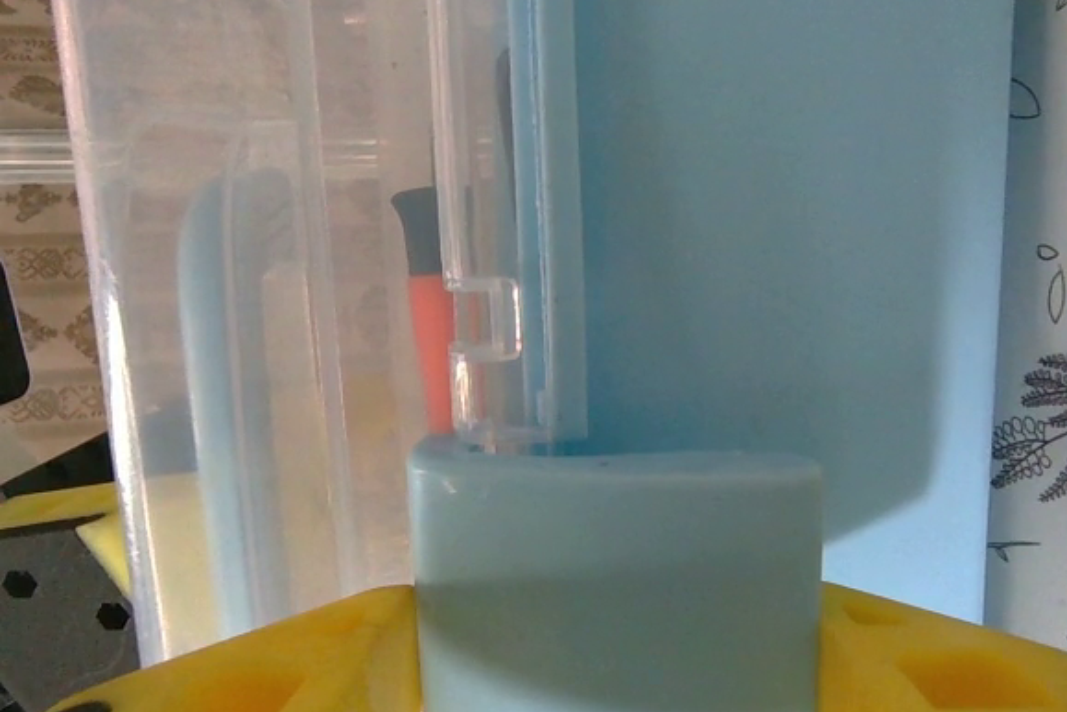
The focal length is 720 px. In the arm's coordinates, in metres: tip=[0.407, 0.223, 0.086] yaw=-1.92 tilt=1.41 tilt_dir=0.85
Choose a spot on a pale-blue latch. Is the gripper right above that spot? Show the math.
Pale-blue latch: pixel (618, 622)
Going straight down, the gripper lands at: (938, 584)
Offset right in the picture ≈ 0.016 m, after correcting for the viewing angle (in raw pixels, the point is left of the landing spot)
Offset up in the picture ≈ 0.007 m, after correcting for the viewing angle (in raw pixels, the point is below the landing spot)
Picture right, in the arm's axes = (cos(yaw), sin(yaw)) = (cos(-1.92), sin(-1.92)) = (-0.342, -0.940)
Picture up, in the arm's axes = (-sin(yaw), cos(yaw)) = (0.940, -0.342)
Move = offset right × picture right + offset up × picture up = 0.016 × (-0.342, -0.940) + 0.007 × (0.940, -0.342) = (0.001, -0.017) m
Target = tip + move = (0.407, 0.223) + (0.001, -0.017) = (0.408, 0.206) m
Length of the move = √(0.001² + (-0.017)²) = 0.017 m
Lined up (within 0.02 m)? 0.017 < 0.02, so yes
